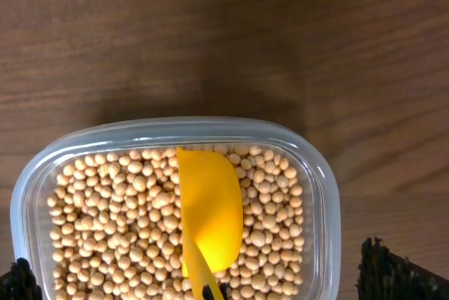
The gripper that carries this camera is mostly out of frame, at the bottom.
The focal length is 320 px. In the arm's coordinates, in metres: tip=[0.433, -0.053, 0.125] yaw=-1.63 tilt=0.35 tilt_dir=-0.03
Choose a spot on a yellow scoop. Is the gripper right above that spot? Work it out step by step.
Yellow scoop: pixel (209, 185)
Where the gripper would land: (189, 241)
Error right in the picture ≈ 0.009 m
Error up in the picture ≈ 0.023 m
Picture right, in the arm's axes = (cos(yaw), sin(yaw)) = (cos(-1.63), sin(-1.63)) = (-0.059, -0.998)
Picture up, in the arm's axes = (-sin(yaw), cos(yaw)) = (0.998, -0.059)
Move = error right * picture right + error up * picture up = 0.009 * (-0.059, -0.998) + 0.023 * (0.998, -0.059) = (0.022, -0.010) m
New position = tip + move = (0.433, -0.053) + (0.022, -0.010) = (0.455, -0.063) m
Length of the move = sqrt(0.022^2 + (-0.010)^2) = 0.024 m
Lined up (within 0.02 m)? 0.024 >= 0.02, so no
